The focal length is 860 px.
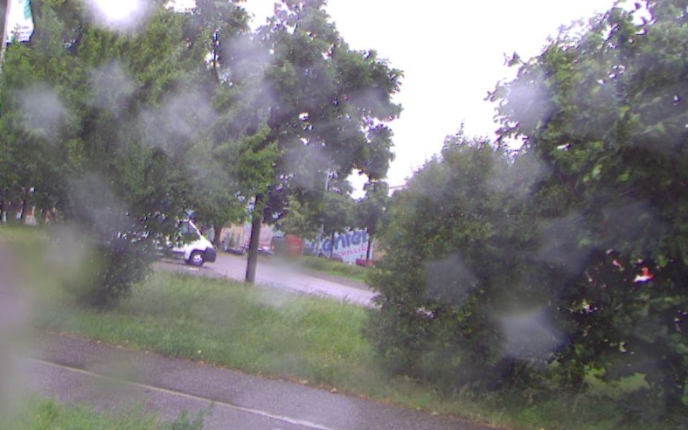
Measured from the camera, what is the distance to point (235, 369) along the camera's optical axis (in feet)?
32.5

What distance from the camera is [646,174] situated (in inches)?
349

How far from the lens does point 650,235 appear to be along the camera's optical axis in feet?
33.3

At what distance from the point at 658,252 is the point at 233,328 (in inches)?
209

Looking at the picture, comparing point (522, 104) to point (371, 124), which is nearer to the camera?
point (522, 104)

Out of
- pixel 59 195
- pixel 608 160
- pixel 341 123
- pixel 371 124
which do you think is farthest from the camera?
pixel 371 124

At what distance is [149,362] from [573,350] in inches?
179

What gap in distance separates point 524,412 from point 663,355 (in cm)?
146

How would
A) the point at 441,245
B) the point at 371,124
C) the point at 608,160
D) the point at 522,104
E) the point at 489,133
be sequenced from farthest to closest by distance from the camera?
the point at 371,124
the point at 489,133
the point at 522,104
the point at 441,245
the point at 608,160

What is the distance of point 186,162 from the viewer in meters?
12.4

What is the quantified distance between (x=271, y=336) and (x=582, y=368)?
3.92 metres

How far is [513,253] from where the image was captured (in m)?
9.74

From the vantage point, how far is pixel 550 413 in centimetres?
937

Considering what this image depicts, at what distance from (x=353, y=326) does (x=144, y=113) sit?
4551 millimetres

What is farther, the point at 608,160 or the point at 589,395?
the point at 589,395

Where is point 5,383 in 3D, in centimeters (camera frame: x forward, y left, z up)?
(729, 301, -146)

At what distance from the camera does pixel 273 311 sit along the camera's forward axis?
13947 mm

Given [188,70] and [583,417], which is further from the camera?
[188,70]

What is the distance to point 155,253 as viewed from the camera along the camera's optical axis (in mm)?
12954

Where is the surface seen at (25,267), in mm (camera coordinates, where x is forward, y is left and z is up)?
(17074, 6581, -1047)

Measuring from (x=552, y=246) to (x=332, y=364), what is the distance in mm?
3065

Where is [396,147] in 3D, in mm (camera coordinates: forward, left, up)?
(22101, -1181, 1595)

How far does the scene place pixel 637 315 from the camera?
9167mm
